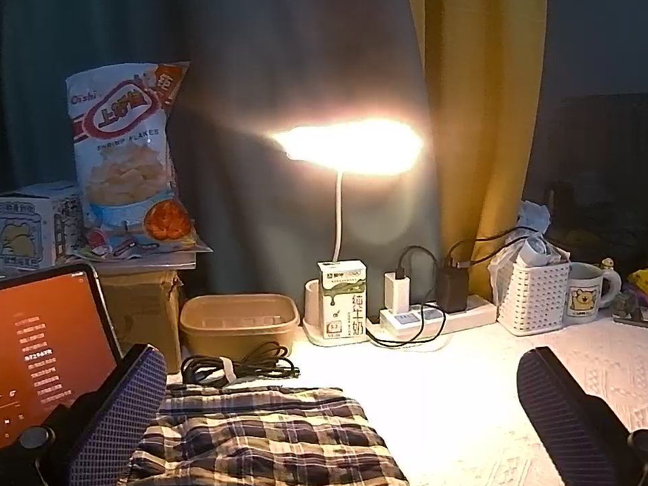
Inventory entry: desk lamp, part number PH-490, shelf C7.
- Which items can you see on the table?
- There is a bag of shrimp flakes, a tablet, a plastic tub, a lamp, a small carton, a power strip, a white basket, a mug, a coiled cable and a plaid cloth.
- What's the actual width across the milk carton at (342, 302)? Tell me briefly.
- 65 millimeters or so.
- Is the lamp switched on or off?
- The lamp is switched on and shining brightly.
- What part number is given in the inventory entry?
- PH-490
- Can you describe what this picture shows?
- A cluttered table in front of dark and yellow curtains is lit by a bright lamp, with snacks, containers, cables and a checked cloth on it, and two gripper jaws reaching in from the bottom corners.
